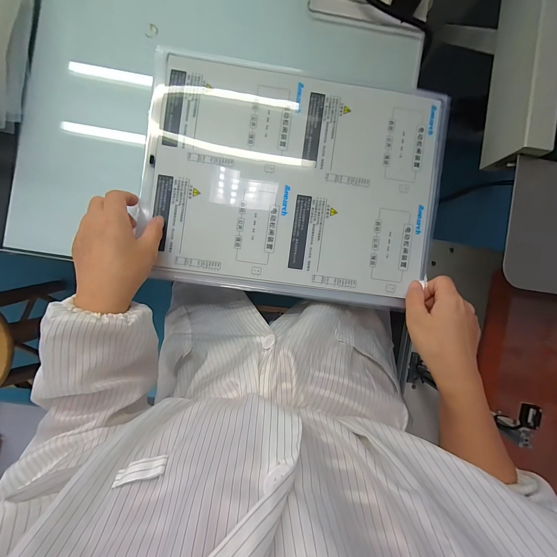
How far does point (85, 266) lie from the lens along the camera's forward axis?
275mm

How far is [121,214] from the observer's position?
28.9 centimetres

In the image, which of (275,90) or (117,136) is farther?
(117,136)

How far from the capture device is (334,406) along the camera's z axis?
27.1cm

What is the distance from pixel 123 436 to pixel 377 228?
0.347 m

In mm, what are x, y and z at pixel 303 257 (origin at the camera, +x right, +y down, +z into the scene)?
(33, -27, 361)

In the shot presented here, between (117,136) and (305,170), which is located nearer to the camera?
(305,170)

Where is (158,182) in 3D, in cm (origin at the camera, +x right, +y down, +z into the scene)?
(-15.4, -12.4, 35.2)

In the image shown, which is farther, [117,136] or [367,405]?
[117,136]

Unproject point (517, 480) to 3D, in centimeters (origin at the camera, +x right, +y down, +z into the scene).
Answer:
(25.3, 21.3, 28.8)

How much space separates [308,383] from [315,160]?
0.276 metres

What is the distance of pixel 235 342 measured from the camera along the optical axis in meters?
0.344

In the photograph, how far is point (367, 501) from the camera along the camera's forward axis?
0.574ft

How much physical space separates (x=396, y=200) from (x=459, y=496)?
31.3 centimetres

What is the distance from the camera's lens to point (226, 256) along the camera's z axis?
35.7 centimetres

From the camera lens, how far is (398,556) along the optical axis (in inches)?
5.98

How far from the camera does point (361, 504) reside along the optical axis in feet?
0.570

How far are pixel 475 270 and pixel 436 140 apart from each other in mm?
415

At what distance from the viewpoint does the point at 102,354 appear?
260 millimetres

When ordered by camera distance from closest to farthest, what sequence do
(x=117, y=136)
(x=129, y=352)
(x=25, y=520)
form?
1. (x=25, y=520)
2. (x=129, y=352)
3. (x=117, y=136)

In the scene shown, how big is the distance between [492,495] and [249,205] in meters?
0.343

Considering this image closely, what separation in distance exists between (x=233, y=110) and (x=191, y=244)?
0.183m

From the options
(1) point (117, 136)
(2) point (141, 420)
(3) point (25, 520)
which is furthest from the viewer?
(1) point (117, 136)
